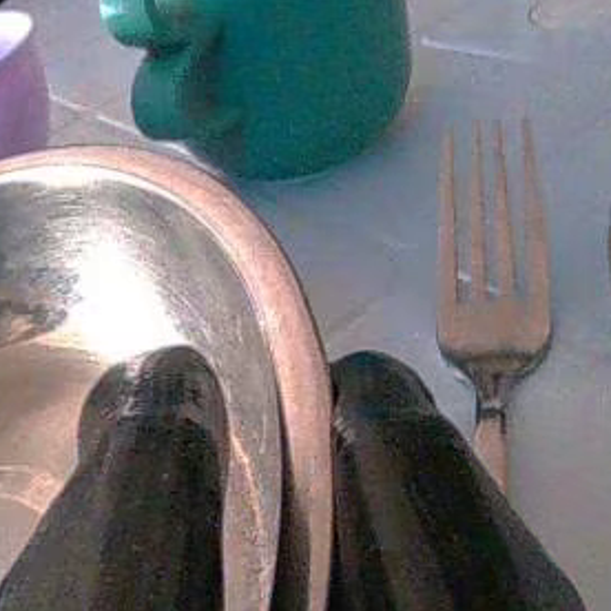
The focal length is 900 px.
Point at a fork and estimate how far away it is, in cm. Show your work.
Location: (494, 333)
Endpoints: (439, 305), (547, 305)
Size in the image = 547 - 439 = 108 px
Actual size ≈ 2.0 cm
Depth = focal length · actual size / size in the image = 900 · 2.0 / 108 = 16.7 cm
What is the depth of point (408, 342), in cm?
17.8
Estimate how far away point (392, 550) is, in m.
0.067
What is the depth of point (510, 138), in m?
0.240
